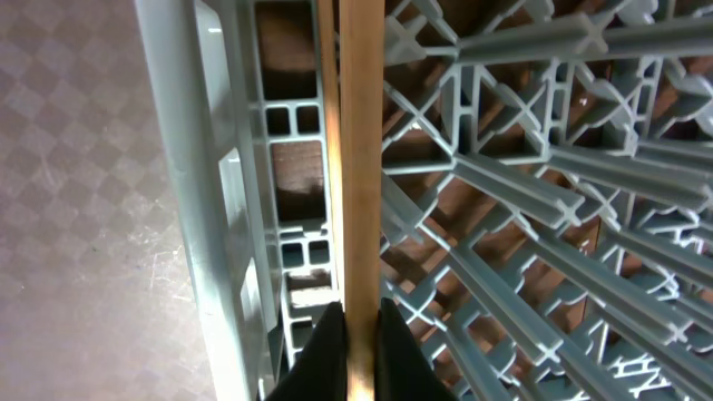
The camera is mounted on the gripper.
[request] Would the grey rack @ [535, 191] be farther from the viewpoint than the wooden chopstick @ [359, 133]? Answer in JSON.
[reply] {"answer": true}
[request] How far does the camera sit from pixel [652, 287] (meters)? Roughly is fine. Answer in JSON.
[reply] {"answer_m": 0.22}
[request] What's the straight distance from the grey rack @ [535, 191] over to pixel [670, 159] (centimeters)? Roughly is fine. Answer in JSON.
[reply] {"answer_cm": 12}
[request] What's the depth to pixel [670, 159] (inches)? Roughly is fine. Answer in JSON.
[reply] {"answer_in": 7}
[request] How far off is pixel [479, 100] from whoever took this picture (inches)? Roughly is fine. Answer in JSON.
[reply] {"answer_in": 7}
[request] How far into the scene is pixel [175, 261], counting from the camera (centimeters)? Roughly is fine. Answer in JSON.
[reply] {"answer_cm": 19}
